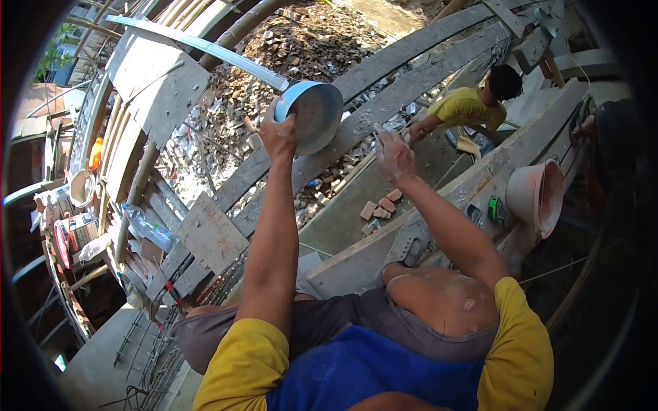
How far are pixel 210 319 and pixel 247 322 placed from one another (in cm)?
7.8

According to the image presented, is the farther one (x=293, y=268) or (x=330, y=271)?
(x=330, y=271)

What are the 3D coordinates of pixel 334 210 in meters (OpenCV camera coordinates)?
(0.062, 0.047, 2.446)

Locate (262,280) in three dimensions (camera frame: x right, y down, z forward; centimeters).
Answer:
(-9.9, 11.0, 28.7)

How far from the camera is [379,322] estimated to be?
0.268 metres

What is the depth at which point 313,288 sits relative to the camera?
0.594 metres

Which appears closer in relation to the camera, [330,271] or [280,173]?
[280,173]

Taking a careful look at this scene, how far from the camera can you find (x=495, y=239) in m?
0.574

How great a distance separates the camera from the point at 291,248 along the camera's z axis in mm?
332

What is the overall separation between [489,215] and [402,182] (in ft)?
1.186

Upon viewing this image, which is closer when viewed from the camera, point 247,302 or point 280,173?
point 247,302

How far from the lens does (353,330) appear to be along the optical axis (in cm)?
29.6

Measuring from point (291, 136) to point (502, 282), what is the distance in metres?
0.402

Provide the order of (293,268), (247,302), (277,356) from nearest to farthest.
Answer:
1. (277,356)
2. (247,302)
3. (293,268)

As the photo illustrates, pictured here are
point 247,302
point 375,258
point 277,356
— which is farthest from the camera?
point 375,258

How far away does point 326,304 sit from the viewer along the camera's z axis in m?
0.418

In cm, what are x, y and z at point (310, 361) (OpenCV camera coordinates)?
(-2.5, 21.4, 23.3)

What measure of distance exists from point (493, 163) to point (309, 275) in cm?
67.5

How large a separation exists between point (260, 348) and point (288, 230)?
0.190 m

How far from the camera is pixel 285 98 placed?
1.204 feet

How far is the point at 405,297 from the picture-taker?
0.255 meters

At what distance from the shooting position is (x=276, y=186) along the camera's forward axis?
1.152ft

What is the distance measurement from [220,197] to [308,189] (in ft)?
6.323
